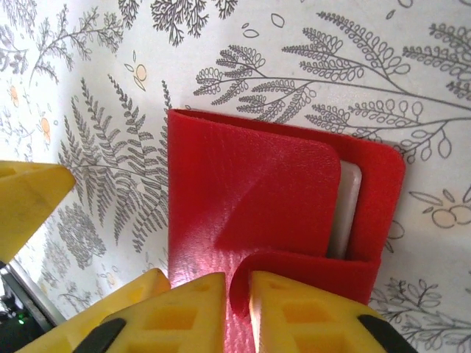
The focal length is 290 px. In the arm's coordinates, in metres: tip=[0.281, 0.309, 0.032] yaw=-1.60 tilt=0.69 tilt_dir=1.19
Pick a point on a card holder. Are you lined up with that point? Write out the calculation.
Card holder: at (250, 198)
Going straight down, the gripper lands at: (241, 285)
Gap right in the image ≈ -0.001 m
Gap up in the image ≈ 0.028 m
Image right, in the arm's axes = (cos(yaw), sin(yaw)) = (cos(-1.60), sin(-1.60)) = (-0.029, -1.000)
Image up, in the arm's axes = (-sin(yaw), cos(yaw)) = (1.000, -0.029)
Move = gap right * image right + gap up * image up = -0.001 * (-0.029, -1.000) + 0.028 * (1.000, -0.029) = (0.028, 0.000) m
Target = tip + move = (0.281, 0.309) + (0.028, 0.000) = (0.309, 0.309) m
Distance to move = sqrt(0.028^2 + 0.000^2) = 0.028 m
Lined up (within 0.02 m)? 0.028 >= 0.02, so no
